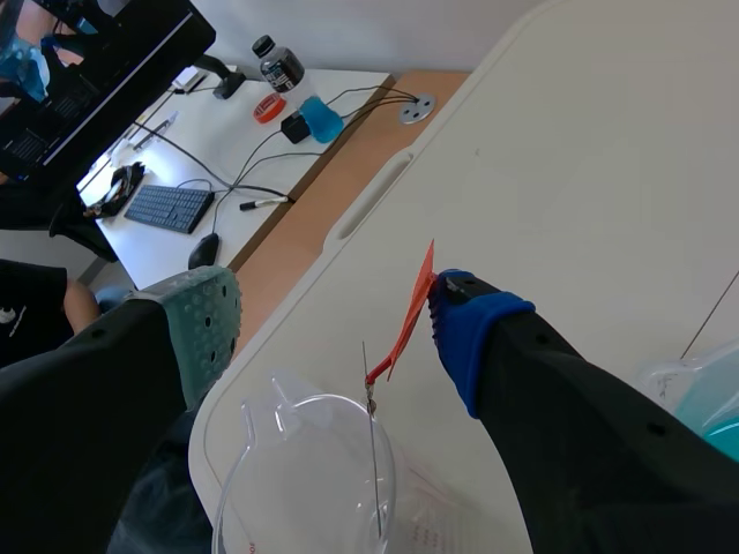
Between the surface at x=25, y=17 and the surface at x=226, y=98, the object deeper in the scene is the surface at x=226, y=98.
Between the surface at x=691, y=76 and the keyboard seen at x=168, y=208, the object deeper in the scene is the keyboard seen at x=168, y=208.
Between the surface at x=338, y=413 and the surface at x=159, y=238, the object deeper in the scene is the surface at x=159, y=238.
